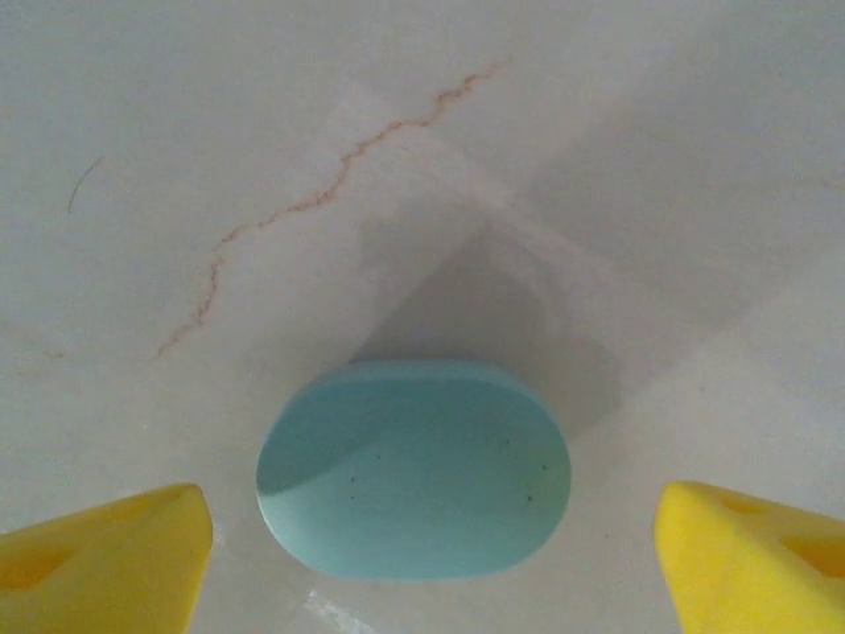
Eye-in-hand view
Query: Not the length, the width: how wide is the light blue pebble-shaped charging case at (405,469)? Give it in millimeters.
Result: 58 mm
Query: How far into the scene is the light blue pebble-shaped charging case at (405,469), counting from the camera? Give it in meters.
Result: 0.096 m
